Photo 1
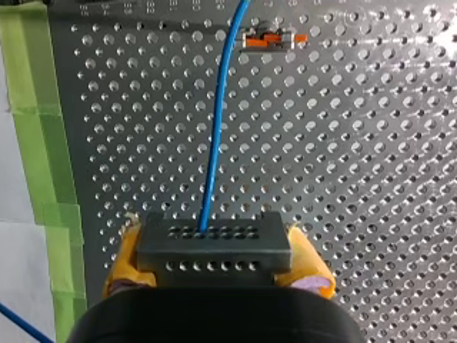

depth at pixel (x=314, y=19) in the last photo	0.365 metres
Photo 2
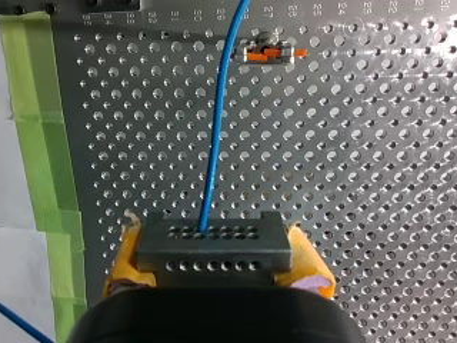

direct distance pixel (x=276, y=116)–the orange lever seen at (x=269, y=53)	0.170 metres
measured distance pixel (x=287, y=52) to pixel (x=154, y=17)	0.197 metres
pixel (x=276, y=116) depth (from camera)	0.395 metres
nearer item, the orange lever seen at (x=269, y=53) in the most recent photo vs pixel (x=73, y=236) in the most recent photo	the orange lever seen at (x=269, y=53) in the most recent photo
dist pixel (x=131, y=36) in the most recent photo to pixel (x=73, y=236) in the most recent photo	0.216 metres
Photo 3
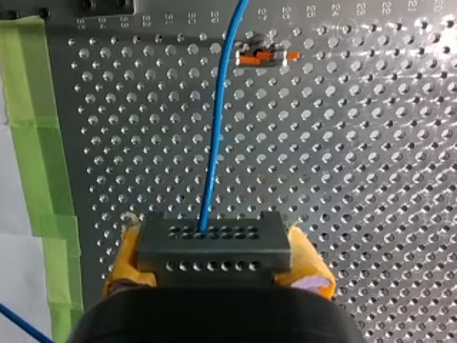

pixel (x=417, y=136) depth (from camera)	0.391 metres
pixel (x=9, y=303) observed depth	0.487 metres
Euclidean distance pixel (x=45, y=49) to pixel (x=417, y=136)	0.344 metres
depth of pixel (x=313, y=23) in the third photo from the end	0.366 metres
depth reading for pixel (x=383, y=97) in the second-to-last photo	0.383 metres
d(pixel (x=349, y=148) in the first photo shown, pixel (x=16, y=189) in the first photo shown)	0.334 metres
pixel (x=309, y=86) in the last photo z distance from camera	0.384 metres
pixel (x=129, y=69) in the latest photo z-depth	0.390 metres
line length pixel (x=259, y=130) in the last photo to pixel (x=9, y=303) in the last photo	0.353 metres
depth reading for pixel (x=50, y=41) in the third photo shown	0.388 metres
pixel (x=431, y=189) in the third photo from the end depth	0.403 metres
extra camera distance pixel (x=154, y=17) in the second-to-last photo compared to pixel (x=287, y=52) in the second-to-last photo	0.157 metres
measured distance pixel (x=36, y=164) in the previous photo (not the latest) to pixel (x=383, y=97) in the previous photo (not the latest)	0.336 metres
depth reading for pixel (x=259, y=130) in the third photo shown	0.399 metres
